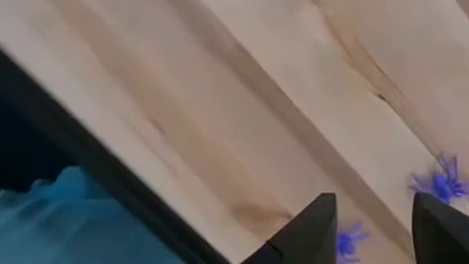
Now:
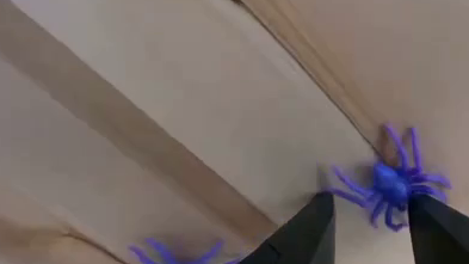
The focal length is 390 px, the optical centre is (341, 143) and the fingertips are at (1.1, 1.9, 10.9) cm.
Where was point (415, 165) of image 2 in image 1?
[455, 177]
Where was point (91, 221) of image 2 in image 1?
[297, 207]
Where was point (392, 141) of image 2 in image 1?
[444, 160]
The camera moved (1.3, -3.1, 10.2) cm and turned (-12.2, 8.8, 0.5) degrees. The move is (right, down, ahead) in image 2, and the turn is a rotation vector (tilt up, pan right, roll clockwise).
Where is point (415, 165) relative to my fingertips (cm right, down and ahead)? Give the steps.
Same point in image 1: (455, 177)
Lens distortion: small
Corrected for the turn = (455, 177) rotated by (12.2, -8.8, -0.5) degrees = (392, 93)
Shift in y = 93 - 165 = -72 px
Pixels from centre = 93 - 143 = -50 px
Depth = (focal length × move down - pixels from centre × move ahead) / shift = (390 × (-3.1) - (-50) × 10.2) / (-72) = (-1209 - (-510)) / (-72) = -699 / (-72) = 9.7 cm
Right of the camera = (x - centre x) × depth / focal length = (415 - 341) × 9.7 / 390 = 1.8 cm
Down from the camera = (y - centre y) × depth / focal length = (165 - 143) × 9.7 / 390 = 0.5 cm
Offset = (right, down, depth) - fingertips = (1.8, 0.5, 9.7) - (1.1, 1.9, 10.9) = (0.7, -1.4, -1.2) cm
Is that point where the fingertips would close? maybe
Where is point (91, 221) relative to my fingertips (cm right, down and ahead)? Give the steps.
Same point in image 1: (297, 207)
Lens distortion: small
Corrected for the turn = (297, 207) rotated by (12.2, -8.8, -0.5) degrees = (236, 125)
Shift in x = 236 - 91 = 145 px
Pixels from centre = 236 - 341 = -105 px
Depth = (focal length × move right - pixels from centre × move ahead) / shift = (390 × 1.3 - (-105) × 10.2) / 145 = (507 - (-1071)) / 145 = 1578 / 145 = 10.9 cm
Right of the camera = (x - centre x) × depth / focal length = (91 - 341) × 10.9 / 390 = -7.0 cm
Down from the camera = (y - centre y) × depth / focal length = (221 - 143) × 10.9 / 390 = 2.2 cm
Offset = (right, down, depth) - fingertips = (-7.0, 2.2, 10.9) - (1.1, 1.9, 10.9) = (-8.1, 0.3, 0.0) cm
Is that point where the fingertips would close? no
